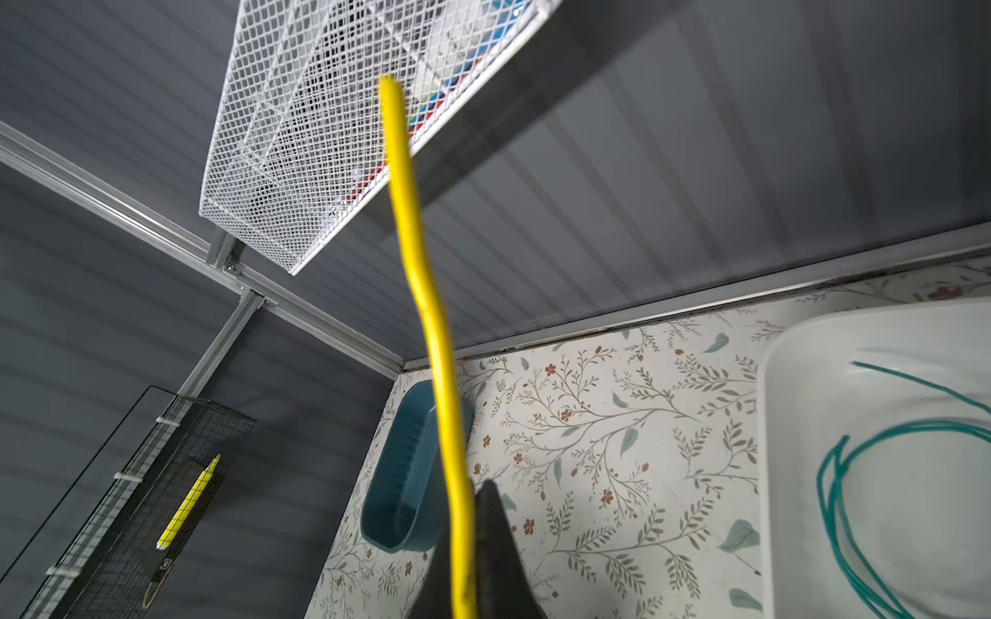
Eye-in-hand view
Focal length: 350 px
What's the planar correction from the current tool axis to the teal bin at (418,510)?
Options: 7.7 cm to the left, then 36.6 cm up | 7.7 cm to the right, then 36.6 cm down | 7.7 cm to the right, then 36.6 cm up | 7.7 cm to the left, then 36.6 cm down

7.7 cm to the left, then 36.6 cm down

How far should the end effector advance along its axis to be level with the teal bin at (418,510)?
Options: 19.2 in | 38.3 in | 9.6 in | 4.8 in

9.6 in

